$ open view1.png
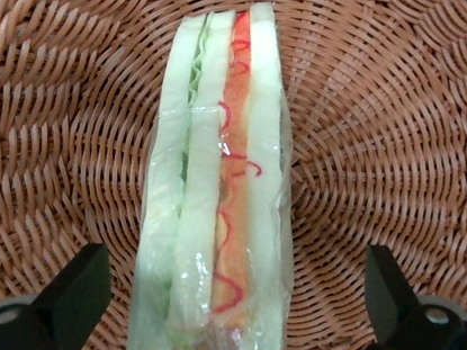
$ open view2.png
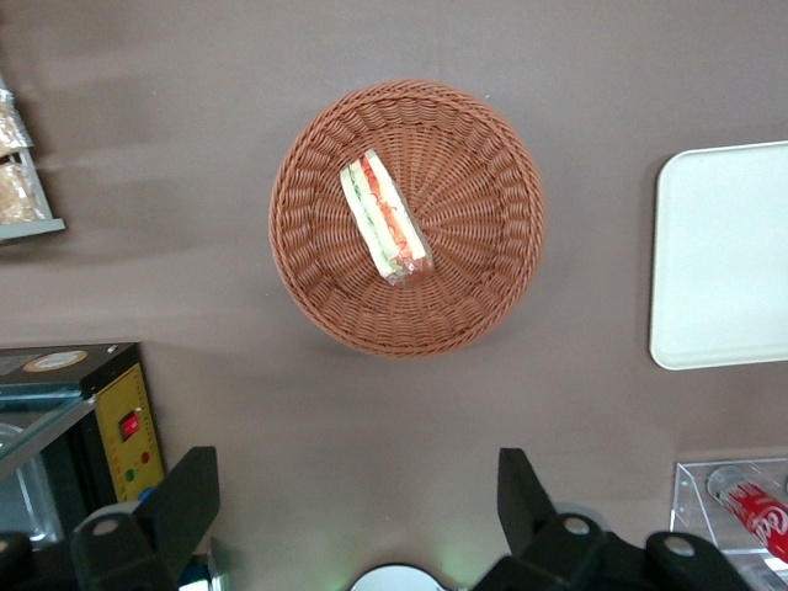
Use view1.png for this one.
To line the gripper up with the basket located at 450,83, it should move 4.2 inches to the right and 2.2 inches up.
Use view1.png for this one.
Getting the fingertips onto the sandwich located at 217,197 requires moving 0.3 inches to the left, 1.0 inches up and 0.4 inches back.
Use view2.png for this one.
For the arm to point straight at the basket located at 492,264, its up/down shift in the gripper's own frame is 1.1 inches up.
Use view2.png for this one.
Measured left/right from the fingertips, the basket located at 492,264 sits 4.9 inches to the right.
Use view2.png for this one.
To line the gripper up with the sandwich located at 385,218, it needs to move 0.1 inches to the right.
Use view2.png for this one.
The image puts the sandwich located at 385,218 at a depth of 18.3 inches.
